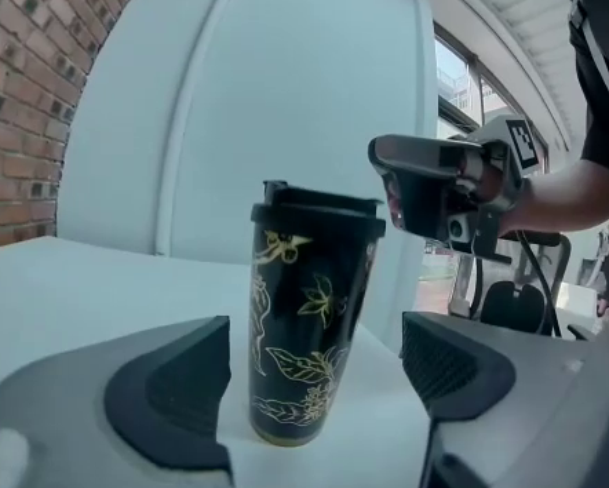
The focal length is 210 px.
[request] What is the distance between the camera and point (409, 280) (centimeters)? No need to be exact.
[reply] 81 cm
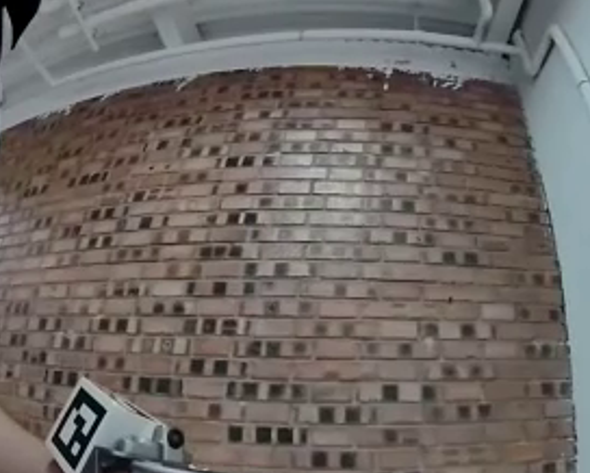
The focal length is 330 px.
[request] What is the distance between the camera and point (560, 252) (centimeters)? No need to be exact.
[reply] 82 cm
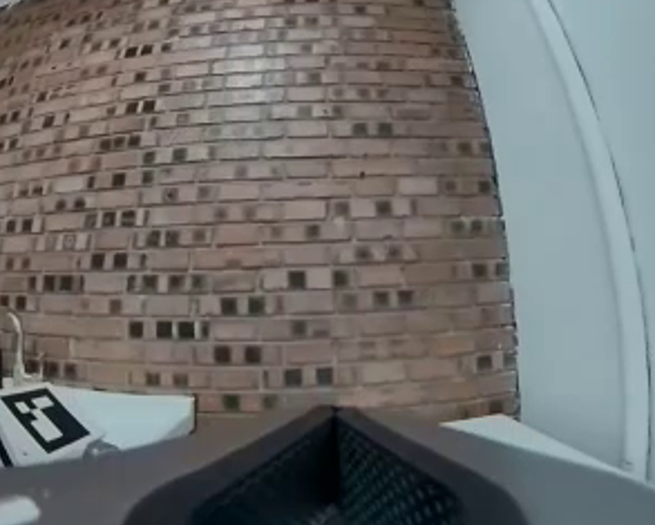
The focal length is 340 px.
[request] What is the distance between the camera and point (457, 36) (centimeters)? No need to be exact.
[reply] 94 cm
